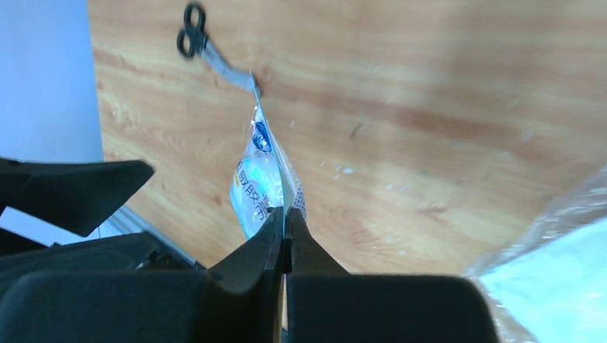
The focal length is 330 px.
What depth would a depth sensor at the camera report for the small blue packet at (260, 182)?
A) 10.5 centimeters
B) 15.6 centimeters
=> B
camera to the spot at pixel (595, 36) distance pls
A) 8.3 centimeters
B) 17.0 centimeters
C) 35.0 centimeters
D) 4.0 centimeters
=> B
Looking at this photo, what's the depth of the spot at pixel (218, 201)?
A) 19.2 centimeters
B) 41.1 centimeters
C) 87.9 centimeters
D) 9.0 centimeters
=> B
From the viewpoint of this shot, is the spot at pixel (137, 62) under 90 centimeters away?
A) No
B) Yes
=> B
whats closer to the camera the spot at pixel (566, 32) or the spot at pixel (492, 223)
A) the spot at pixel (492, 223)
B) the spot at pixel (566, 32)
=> B
